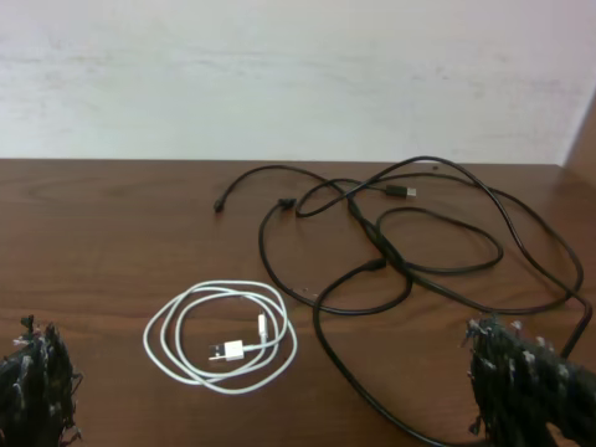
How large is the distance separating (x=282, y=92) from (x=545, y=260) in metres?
0.38

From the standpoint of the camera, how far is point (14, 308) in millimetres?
311

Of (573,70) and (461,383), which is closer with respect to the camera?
(461,383)

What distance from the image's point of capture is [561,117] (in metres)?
0.65

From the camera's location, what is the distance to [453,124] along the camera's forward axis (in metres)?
0.63

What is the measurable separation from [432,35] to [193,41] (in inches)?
12.67

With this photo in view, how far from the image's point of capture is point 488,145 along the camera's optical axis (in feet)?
2.15

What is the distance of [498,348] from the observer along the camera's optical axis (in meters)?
0.09

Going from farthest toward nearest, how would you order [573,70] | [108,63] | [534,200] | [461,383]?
[573,70] → [534,200] → [108,63] → [461,383]

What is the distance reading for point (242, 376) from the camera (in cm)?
28.0

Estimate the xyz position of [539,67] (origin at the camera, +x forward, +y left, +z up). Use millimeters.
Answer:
(604, -345, 224)

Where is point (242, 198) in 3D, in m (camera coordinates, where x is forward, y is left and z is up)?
(0.506, 0.071, 0.032)

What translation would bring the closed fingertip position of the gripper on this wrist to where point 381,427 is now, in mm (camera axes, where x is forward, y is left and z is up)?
(165, -61, -95)

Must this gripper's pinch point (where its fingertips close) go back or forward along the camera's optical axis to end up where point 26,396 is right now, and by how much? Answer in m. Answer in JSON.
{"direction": "back", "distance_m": 0.020}

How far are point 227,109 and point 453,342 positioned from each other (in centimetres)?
41.2

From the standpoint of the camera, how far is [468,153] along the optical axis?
25.95 inches

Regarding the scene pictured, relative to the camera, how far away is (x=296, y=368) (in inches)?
11.48

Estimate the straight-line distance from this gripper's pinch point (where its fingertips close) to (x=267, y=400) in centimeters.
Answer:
19.1

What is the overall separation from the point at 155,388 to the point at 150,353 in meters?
0.03

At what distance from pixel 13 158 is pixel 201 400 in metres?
0.51

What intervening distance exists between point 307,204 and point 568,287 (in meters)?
0.28

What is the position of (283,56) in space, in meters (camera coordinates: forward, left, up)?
(0.541, 0.020, 0.225)

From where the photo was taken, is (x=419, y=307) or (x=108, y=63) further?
(x=108, y=63)

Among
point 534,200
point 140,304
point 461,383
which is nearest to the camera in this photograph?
point 461,383

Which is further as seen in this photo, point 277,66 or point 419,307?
point 277,66

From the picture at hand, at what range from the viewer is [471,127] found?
63.6cm

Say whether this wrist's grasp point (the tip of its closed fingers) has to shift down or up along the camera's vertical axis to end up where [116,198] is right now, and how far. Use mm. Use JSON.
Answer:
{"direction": "up", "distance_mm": 66}
